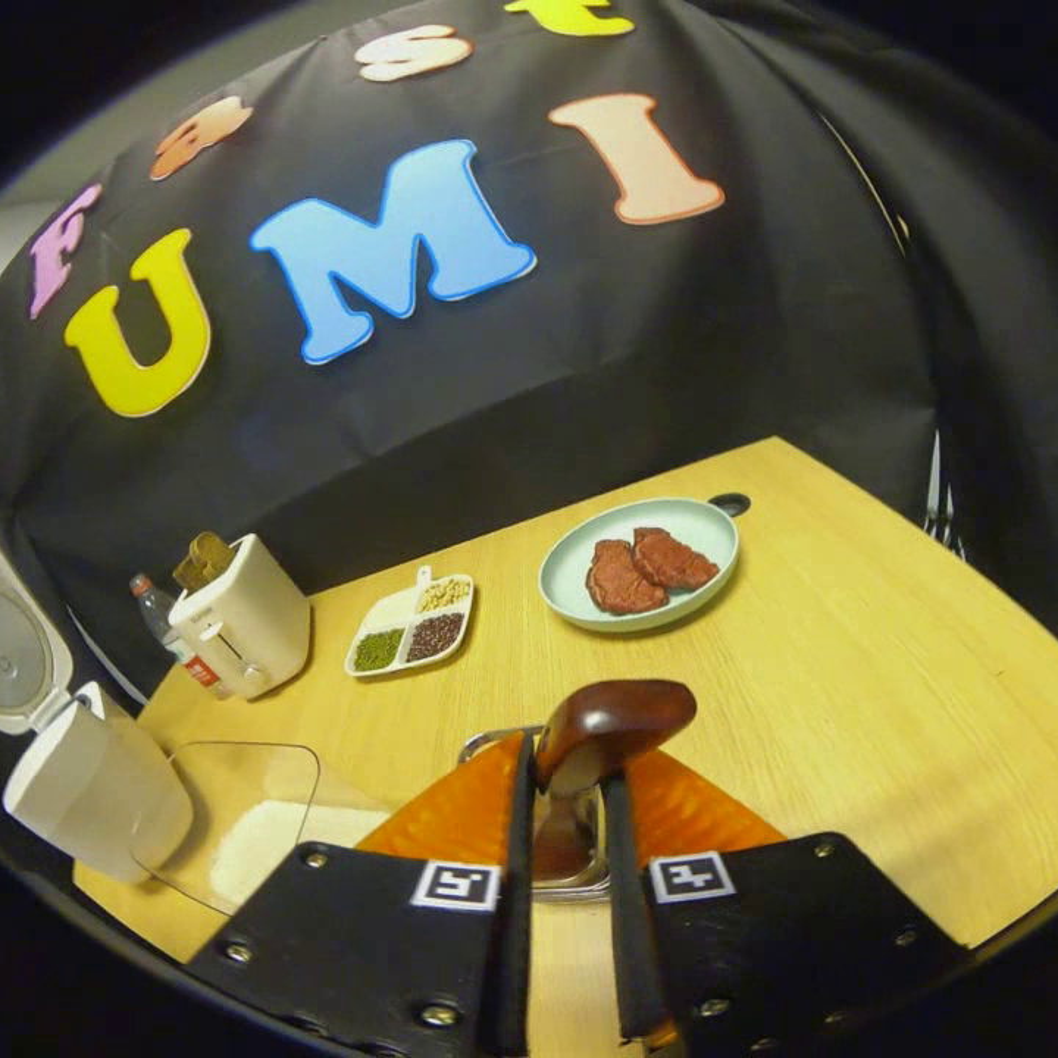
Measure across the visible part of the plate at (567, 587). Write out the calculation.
Real size: about 19.5 cm
Opposite edges: (540, 591), (739, 541)
Size in pixels = sqrt((739 - 540)^2 + (591 - 541)^2) = 205 px
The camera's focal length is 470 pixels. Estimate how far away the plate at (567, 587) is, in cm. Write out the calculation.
Depth = focal length * real size / size in pixels = 470 * 19.5 / 205 = 44.7 cm
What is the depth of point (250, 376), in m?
0.538
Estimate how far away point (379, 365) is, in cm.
55.2
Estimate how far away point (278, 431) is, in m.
0.580
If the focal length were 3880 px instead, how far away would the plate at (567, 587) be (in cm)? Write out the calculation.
Depth = focal length * real size / size in pixels = 3880 * 19.5 / 205 = 369.1 cm
